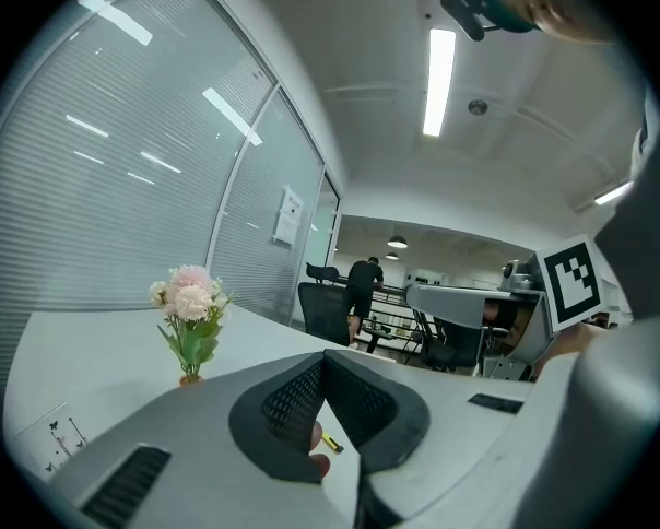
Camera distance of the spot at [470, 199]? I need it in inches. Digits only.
89.3
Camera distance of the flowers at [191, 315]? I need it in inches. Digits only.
6.4
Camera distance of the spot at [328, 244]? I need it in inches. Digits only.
107.8
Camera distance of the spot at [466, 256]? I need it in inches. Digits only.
154.7
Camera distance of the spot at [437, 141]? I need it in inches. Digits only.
86.9
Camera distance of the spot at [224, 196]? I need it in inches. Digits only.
31.6
